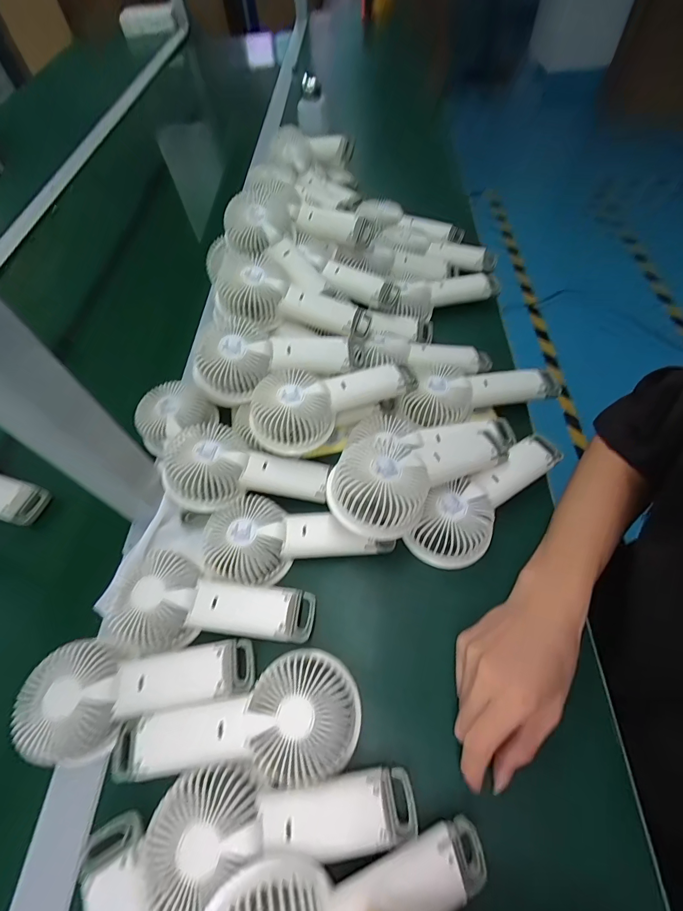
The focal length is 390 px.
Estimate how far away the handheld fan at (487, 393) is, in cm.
43.7
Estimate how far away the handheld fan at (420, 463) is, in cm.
37.7
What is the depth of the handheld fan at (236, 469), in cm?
40.5
